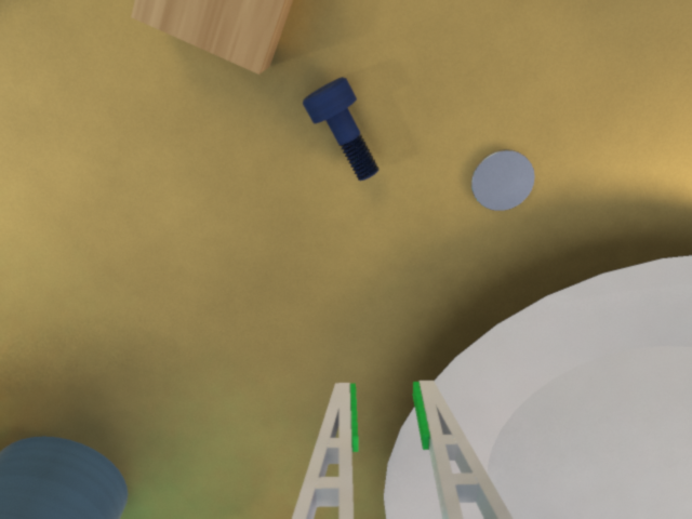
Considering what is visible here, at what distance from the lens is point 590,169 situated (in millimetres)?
174

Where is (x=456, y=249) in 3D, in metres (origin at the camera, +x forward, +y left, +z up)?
(0.187, -0.040, 0.004)

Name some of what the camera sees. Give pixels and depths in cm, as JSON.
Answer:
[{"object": "plate", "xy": [572, 404], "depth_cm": 21.3}, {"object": "bolt", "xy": [342, 123], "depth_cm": 15.6}, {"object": "coin", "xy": [503, 180], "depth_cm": 17.4}]

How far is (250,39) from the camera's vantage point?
0.448ft

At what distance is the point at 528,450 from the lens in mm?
224

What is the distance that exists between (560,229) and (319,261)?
0.086 meters

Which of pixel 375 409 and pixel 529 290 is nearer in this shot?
pixel 529 290

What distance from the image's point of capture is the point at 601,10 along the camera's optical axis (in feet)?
0.502

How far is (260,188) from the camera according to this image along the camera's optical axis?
0.177m

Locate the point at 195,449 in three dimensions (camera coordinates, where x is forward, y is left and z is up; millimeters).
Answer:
(229, 67, -84)

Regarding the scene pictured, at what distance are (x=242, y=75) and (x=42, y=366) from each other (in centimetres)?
14.4

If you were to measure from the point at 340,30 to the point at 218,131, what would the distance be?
0.163 feet

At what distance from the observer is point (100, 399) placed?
8.55 inches

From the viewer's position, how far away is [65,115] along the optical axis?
0.167 meters

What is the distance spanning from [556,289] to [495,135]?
6.4 cm

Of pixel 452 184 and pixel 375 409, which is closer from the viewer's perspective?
pixel 452 184

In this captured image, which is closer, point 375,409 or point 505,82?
point 505,82

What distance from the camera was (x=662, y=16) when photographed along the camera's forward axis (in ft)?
0.505
